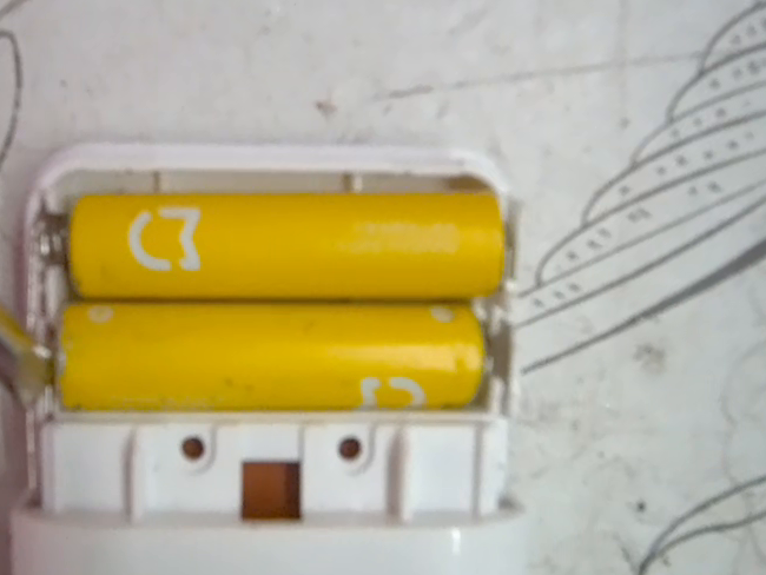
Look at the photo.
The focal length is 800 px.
Roughly how long would you say the yellow battery seen at [139, 354] is? Answer in a sentence.
It's 4.3 cm long.

